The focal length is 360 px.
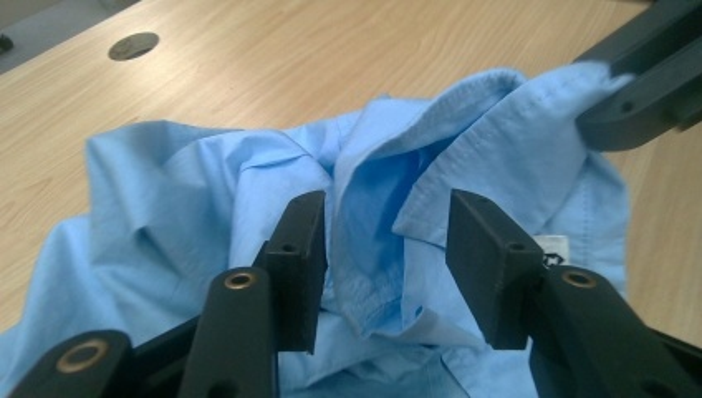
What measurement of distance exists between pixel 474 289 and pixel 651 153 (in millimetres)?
194

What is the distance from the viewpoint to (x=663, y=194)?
0.188 metres

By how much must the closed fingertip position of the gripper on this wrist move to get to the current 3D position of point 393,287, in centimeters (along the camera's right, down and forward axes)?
(0.5, 2.6, 1.9)

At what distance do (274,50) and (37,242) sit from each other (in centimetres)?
22.3

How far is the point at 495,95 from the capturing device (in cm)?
9.1

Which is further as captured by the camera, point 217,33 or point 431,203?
point 217,33

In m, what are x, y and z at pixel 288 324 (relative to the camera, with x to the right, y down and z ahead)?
(-0.013, 0.026, 0.074)

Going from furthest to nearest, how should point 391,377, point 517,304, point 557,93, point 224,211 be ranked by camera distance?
point 224,211
point 391,377
point 557,93
point 517,304

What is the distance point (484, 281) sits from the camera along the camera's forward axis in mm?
78

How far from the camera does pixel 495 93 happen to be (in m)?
0.091

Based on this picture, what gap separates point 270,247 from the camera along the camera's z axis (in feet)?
0.240

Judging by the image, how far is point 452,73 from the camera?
26.8 centimetres

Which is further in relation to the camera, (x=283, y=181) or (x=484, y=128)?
(x=283, y=181)

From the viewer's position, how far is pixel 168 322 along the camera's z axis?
0.501 feet

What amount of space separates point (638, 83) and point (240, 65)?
283 mm

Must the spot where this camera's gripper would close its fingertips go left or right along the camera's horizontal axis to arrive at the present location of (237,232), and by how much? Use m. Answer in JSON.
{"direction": "left", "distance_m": 0.054}

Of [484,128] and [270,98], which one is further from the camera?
[270,98]

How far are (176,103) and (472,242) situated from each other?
27.5cm

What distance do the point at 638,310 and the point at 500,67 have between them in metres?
0.185

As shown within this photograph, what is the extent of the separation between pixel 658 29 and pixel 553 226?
6.5cm

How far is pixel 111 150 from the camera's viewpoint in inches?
5.81

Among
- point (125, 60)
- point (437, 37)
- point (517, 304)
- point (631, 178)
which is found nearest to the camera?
point (517, 304)

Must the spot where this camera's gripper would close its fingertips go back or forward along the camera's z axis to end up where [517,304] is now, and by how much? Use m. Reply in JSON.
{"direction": "back", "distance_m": 0.040}

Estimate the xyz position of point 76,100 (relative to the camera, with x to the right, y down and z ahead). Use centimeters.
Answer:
(-23.3, -8.4, 30.4)

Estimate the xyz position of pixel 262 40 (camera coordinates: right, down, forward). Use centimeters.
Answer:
(-8.0, -14.5, 32.8)

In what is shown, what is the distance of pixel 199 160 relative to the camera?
0.542 feet

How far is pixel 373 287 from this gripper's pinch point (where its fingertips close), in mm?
29
